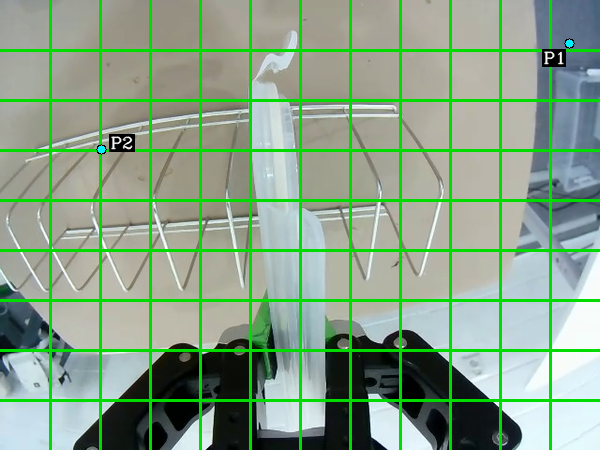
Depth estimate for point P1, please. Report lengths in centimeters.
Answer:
Roughly 90.1 centimetres from the viewpoint.
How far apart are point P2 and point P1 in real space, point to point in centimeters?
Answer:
My estimate is 154.7 centimetres.
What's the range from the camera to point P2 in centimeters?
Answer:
23.9 centimetres from the camera.
